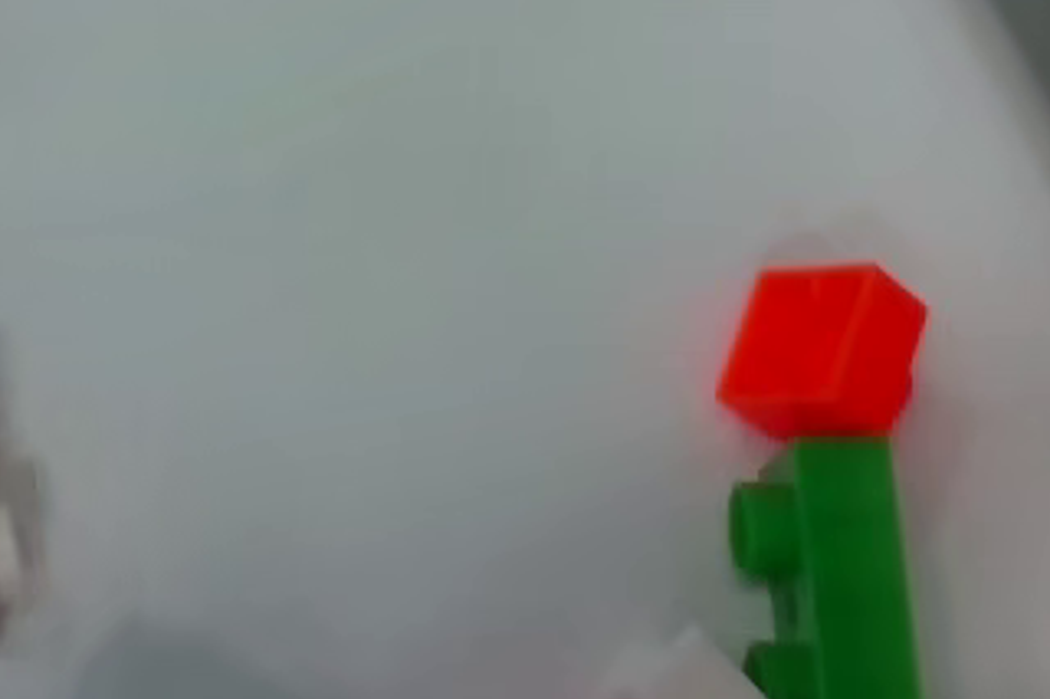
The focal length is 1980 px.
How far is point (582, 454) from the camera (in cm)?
20.9
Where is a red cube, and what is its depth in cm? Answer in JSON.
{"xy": [825, 349], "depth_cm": 20.1}
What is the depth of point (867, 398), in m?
0.20
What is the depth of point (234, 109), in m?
0.22
